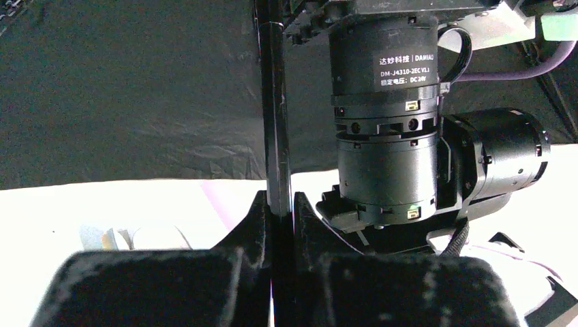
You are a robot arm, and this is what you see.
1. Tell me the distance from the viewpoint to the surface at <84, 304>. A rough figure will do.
roughly 3 cm
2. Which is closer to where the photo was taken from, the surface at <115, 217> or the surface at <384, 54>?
the surface at <384, 54>
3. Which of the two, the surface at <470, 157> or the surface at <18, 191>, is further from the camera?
the surface at <18, 191>
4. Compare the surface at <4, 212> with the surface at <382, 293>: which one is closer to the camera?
the surface at <382, 293>
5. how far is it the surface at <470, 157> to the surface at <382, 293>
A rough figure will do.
roughly 17 cm
